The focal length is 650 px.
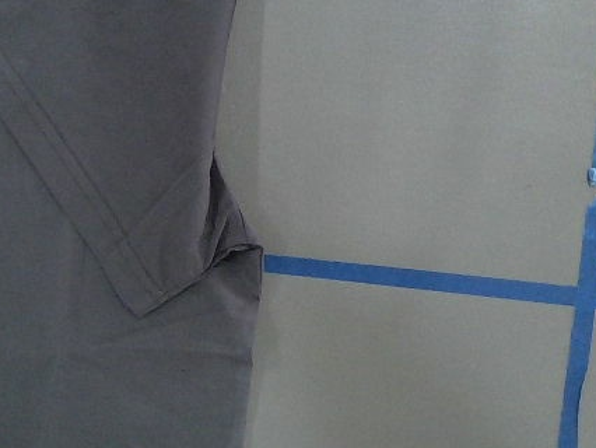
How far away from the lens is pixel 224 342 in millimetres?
343

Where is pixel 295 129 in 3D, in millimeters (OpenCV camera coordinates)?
(-1, -49, 335)

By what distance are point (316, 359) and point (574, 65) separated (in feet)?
0.64

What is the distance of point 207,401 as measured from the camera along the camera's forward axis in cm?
34.7

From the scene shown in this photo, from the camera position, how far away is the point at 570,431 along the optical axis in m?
0.33

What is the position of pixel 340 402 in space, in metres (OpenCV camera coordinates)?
(0.022, 0.093, 0.341)

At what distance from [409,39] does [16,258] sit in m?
0.24

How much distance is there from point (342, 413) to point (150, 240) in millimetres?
135

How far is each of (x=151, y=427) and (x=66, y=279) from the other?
0.305ft

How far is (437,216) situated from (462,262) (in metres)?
0.03

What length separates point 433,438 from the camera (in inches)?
13.26

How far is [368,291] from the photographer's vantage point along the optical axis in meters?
0.34

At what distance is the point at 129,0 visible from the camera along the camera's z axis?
0.34 m

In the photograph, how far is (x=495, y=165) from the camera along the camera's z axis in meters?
0.33

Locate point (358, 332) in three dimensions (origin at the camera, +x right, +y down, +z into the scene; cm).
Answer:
(3.1, 5.6, 33.8)

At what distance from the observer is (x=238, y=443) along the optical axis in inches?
13.69

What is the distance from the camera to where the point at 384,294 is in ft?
1.10

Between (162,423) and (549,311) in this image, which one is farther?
(162,423)

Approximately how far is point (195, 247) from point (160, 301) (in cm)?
3.7
